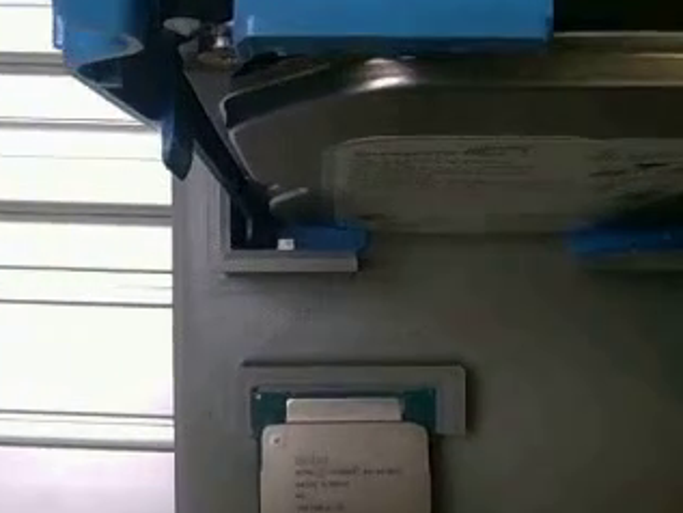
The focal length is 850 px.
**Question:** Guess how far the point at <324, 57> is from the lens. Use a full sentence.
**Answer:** The photo places the point at <324, 57> at a depth of 8.0 cm.

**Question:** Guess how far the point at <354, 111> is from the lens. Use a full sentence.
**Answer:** In camera coordinates, the point at <354, 111> has a depth of 8.8 cm.

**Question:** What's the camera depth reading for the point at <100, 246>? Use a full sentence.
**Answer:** Relative to the camera, the point at <100, 246> sits at a depth of 22.8 cm.

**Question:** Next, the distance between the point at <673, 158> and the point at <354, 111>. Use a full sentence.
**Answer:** The 3D distance between the point at <673, 158> and the point at <354, 111> comes to 5.2 cm.

